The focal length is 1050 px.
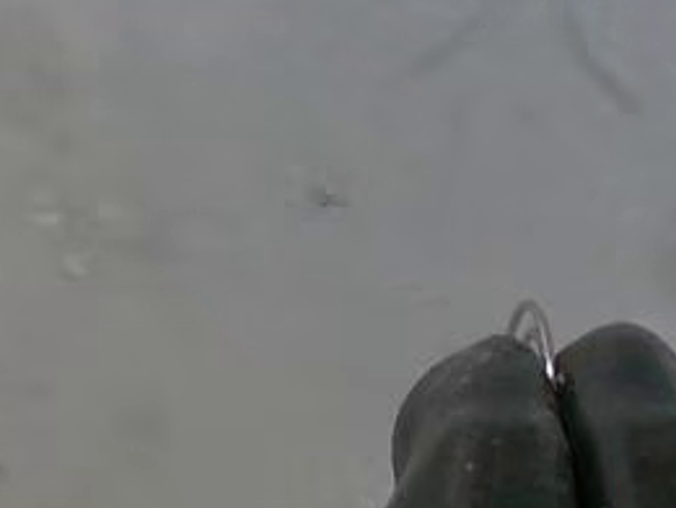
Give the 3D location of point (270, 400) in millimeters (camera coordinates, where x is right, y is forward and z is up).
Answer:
(-30, 478, -67)

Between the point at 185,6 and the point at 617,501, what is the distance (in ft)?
1.414

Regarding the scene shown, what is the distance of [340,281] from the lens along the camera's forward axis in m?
0.451

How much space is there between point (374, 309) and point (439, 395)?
1.190 feet

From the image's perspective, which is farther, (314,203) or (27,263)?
(27,263)

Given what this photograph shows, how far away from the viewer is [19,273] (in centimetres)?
53.8

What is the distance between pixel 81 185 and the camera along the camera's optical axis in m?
0.511

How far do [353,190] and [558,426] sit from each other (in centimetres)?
36.9

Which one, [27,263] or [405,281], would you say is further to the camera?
[27,263]

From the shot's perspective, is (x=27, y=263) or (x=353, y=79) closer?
(x=353, y=79)

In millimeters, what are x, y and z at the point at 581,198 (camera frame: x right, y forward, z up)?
(94, 396, 21)

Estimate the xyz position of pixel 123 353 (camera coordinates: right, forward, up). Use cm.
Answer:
(-10.2, 51.4, -4.8)

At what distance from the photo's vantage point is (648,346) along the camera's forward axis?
90 mm

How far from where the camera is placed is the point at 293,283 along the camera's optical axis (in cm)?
46.3

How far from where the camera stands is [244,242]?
1.548ft

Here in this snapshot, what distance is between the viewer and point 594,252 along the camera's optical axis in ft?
1.300

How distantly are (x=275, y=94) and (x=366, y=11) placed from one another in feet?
0.179

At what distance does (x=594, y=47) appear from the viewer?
1.265 ft

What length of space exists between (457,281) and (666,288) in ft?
0.280

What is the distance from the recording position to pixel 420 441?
76 millimetres

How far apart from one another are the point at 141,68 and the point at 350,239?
0.127 metres
